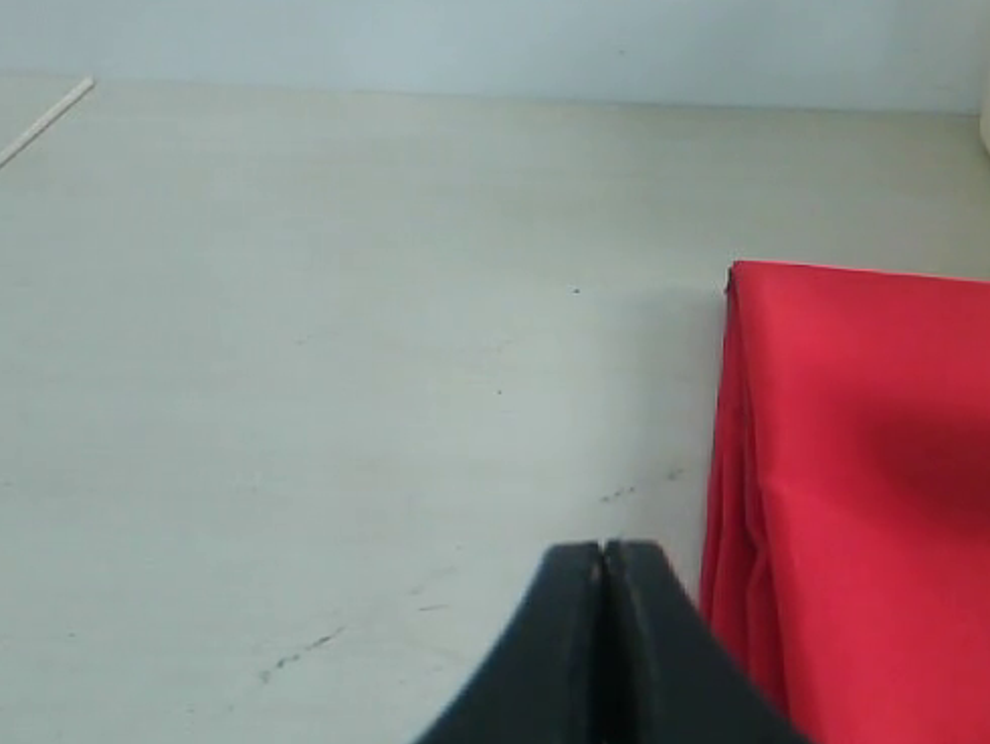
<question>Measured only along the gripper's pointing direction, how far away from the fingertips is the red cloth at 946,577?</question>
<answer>174 mm in the pointing direction.</answer>
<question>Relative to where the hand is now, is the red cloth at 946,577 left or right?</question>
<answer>The answer is right.</answer>
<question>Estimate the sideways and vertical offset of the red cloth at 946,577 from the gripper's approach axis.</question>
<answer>Move 111 mm to the right and 109 mm down.</answer>
